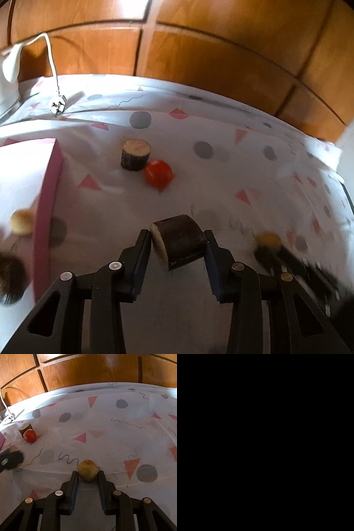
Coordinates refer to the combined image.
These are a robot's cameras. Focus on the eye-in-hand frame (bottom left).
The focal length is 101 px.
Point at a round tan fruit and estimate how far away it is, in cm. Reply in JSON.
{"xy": [87, 470], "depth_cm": 11.2}
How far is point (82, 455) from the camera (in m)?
0.15
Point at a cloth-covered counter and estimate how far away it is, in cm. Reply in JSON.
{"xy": [122, 434], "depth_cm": 16.5}
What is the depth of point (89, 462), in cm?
11.7
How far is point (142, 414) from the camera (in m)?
0.20
